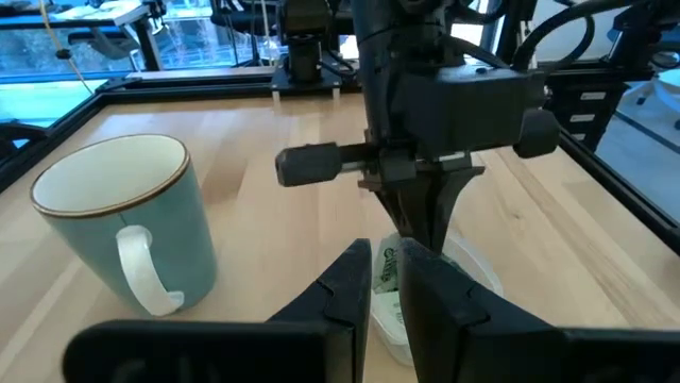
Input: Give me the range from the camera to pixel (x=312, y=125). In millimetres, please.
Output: 533 mm
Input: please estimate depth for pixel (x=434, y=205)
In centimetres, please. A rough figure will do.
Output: 23 cm
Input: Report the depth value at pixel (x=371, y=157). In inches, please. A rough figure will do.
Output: 8 in
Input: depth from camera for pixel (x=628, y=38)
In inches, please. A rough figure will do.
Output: 24 in
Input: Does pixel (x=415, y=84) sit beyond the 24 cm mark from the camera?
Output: nope
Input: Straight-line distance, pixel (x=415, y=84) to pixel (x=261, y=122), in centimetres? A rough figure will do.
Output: 40 cm
